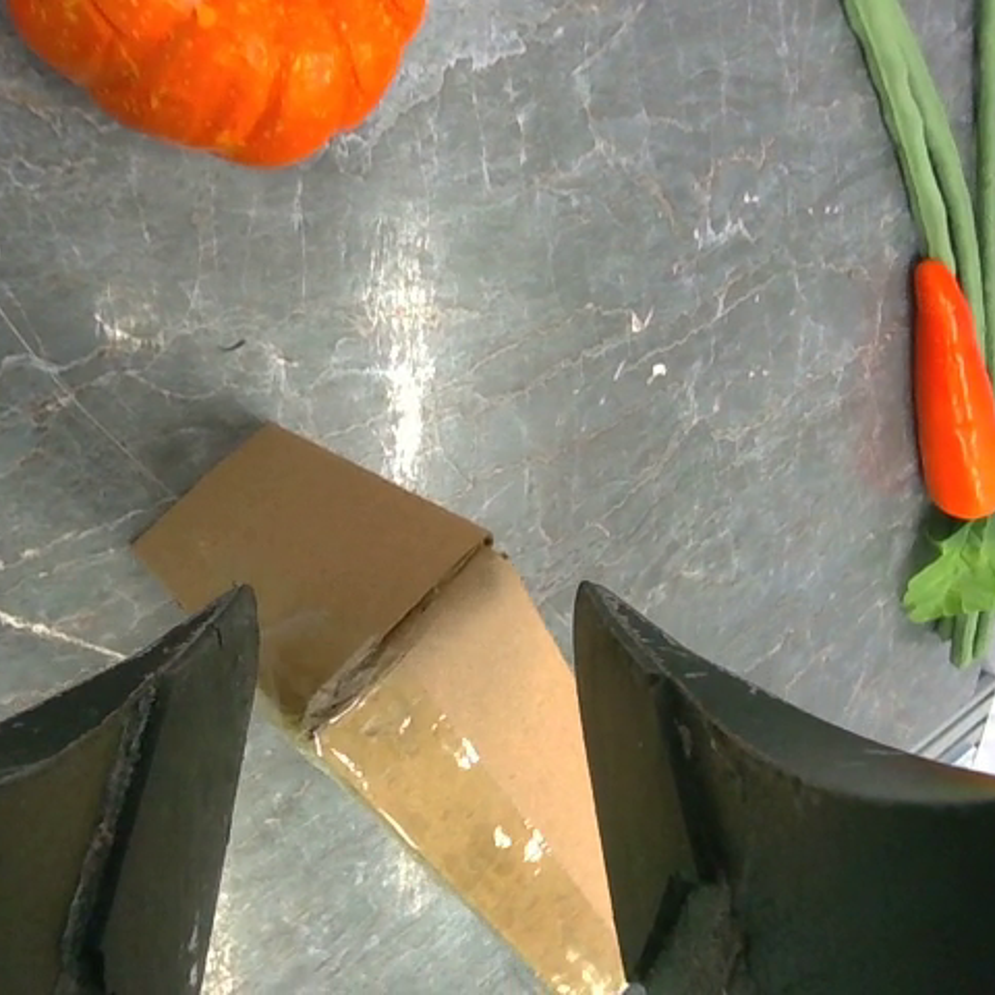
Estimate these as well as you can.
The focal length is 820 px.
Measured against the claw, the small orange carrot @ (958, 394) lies right.
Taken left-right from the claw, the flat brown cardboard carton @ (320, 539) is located 2.0 cm to the left.
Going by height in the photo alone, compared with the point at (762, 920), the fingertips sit higher.
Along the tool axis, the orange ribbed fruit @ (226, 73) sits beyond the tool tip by 6.5 cm.
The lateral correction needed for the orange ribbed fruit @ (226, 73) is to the left.
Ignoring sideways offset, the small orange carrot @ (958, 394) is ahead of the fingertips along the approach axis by 23.6 cm.
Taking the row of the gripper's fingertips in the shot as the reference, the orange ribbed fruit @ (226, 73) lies above it.
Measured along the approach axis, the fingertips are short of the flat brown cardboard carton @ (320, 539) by 2.3 cm.
